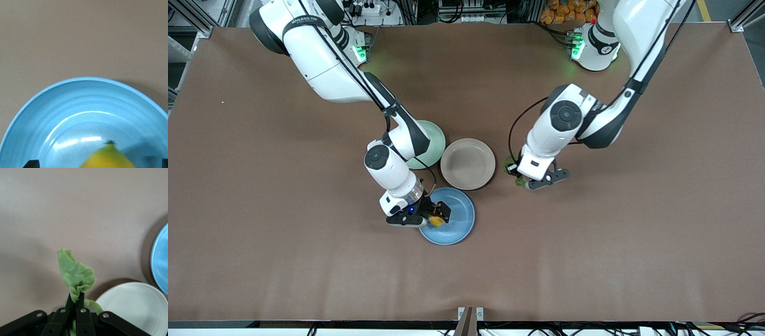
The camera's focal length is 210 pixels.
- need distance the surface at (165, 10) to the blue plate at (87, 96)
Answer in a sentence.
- A string stretched from the surface at (165, 10) to the blue plate at (87, 96) would measure 10.5 centimeters.
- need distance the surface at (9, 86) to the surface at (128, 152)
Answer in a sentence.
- A string stretched from the surface at (9, 86) to the surface at (128, 152) would measure 16.9 centimeters.
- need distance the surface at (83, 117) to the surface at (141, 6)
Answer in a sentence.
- A string stretched from the surface at (83, 117) to the surface at (141, 6) would measure 11.8 centimeters.
